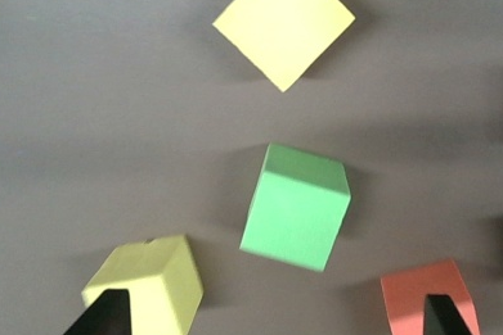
- How far into the scene is the yellow block at pixel (286, 17), counting from the camera? Measure in centimetres. No need to be exact. Reply in plain English.
- Looking through the camera, the yellow block at pixel (286, 17) is about 30 centimeters away.
- width of the green block at pixel (300, 202)? Measure in centimetres. No need to be exact. Reply in plain English.
- A gripper closing on the green block at pixel (300, 202) needs an opening of about 6 centimeters.
- Where along the depth axis is the orange block at pixel (405, 289), counting from the camera? Measure in centimetres. No need to be exact. Reply in plain English.
- The depth of the orange block at pixel (405, 289) is 39 centimeters.
